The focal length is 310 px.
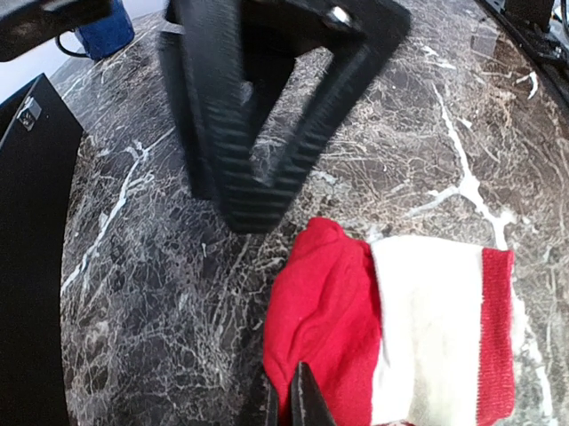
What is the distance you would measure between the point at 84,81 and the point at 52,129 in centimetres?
20.0

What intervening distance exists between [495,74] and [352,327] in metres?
0.247

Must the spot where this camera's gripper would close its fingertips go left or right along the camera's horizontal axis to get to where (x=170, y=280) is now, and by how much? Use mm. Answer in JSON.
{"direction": "left", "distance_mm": 58}

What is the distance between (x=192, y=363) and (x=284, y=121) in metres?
0.158

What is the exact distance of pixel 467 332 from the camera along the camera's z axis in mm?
95

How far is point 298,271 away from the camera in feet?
0.320

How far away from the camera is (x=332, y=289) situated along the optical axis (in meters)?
0.100

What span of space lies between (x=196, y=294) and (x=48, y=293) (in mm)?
100

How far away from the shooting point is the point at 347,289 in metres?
0.105

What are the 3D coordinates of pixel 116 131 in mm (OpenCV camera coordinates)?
(-142, -73, 239)

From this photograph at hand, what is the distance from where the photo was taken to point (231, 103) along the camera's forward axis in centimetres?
7.4

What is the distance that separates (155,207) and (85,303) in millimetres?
74

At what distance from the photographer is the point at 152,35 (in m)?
0.372

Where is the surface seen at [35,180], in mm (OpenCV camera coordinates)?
(-167, -23, 164)

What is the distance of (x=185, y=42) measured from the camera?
6.5cm

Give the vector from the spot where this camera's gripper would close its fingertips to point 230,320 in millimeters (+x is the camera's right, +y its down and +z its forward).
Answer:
(-24, -5, 40)

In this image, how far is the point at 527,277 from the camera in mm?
113

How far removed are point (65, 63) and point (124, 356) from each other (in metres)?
0.575

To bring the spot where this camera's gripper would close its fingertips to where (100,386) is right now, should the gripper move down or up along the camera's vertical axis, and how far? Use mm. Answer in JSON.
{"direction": "down", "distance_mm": 35}

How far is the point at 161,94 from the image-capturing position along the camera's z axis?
0.841ft

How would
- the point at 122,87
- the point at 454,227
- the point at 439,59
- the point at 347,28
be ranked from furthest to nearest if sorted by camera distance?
the point at 122,87 > the point at 439,59 > the point at 454,227 > the point at 347,28

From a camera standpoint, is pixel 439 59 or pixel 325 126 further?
pixel 439 59

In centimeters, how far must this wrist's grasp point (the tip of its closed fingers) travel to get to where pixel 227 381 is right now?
3.9

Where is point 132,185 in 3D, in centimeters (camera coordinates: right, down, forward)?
(-10.0, -2.0, 19.5)

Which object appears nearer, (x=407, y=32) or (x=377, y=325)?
(x=407, y=32)

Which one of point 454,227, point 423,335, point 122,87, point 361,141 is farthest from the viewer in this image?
point 122,87

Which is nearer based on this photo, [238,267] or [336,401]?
[336,401]
